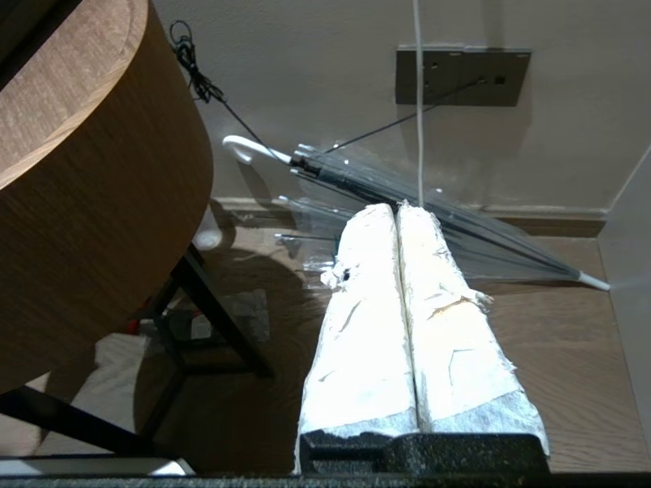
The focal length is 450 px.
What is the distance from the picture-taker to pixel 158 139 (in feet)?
1.120

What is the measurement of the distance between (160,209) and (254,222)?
0.604 m

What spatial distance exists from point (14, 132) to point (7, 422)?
70.1 cm

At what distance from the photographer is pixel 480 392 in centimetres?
7.2

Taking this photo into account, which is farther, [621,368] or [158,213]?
[621,368]

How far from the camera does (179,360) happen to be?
2.681 feet

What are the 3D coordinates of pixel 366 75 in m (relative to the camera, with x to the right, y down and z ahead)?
(0.059, -0.238, 0.632)

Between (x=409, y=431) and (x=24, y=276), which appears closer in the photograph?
(x=409, y=431)

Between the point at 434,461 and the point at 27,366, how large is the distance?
36.8 centimetres

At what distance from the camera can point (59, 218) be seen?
0.283 m

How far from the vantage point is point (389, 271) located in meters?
0.095

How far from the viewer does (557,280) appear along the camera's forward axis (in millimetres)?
808

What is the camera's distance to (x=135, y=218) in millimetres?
337

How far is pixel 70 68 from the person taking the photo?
32.0cm

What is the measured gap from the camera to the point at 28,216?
10.50 inches

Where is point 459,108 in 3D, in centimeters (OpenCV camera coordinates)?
(20.0, -20.2, 65.9)

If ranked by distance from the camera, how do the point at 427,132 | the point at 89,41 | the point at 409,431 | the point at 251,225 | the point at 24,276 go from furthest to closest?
1. the point at 251,225
2. the point at 427,132
3. the point at 89,41
4. the point at 24,276
5. the point at 409,431

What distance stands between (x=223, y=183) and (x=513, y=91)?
0.551m

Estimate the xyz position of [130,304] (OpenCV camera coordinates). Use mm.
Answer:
(-154, 48, 367)

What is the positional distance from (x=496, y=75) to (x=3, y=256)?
58.2cm

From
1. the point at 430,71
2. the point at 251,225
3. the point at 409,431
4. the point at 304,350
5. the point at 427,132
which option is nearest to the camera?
the point at 409,431

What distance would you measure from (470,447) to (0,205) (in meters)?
0.276

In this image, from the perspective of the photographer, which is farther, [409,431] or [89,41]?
[89,41]
